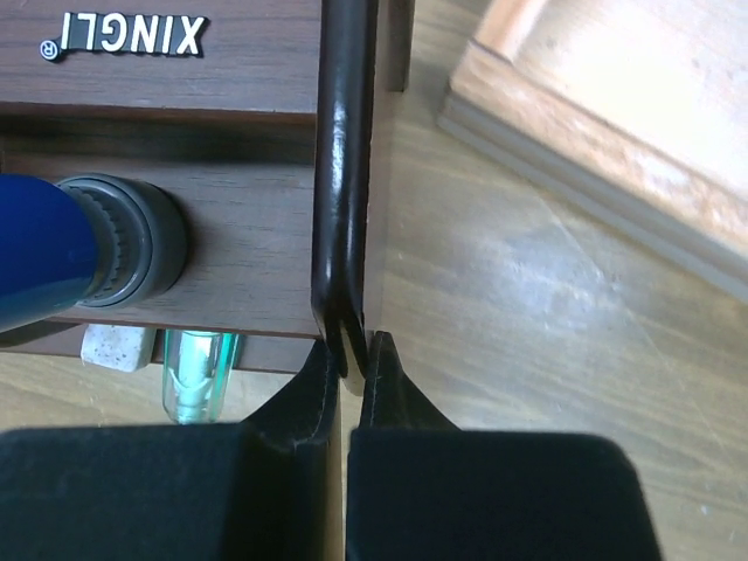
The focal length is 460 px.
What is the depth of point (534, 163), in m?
0.175
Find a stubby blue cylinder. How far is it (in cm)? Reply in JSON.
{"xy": [48, 242], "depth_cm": 8.4}
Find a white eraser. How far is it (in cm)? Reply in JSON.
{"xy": [118, 347], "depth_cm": 15.6}
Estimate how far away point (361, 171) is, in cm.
8.5
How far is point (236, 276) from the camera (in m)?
0.122
